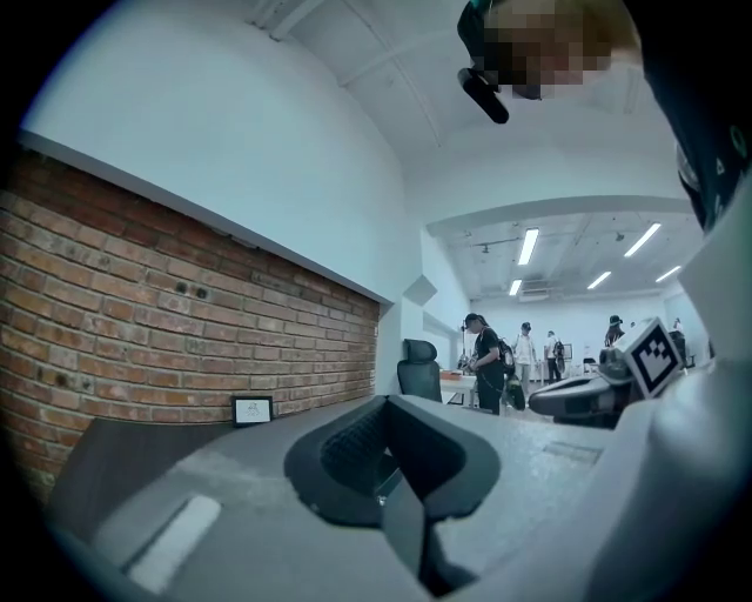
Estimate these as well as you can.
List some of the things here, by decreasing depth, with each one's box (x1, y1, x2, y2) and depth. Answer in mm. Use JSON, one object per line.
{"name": "white desk", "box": [441, 375, 476, 406], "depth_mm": 1565}
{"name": "black office chair", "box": [397, 340, 442, 402], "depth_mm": 1097}
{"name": "white rectangular object", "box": [233, 396, 273, 426], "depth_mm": 484}

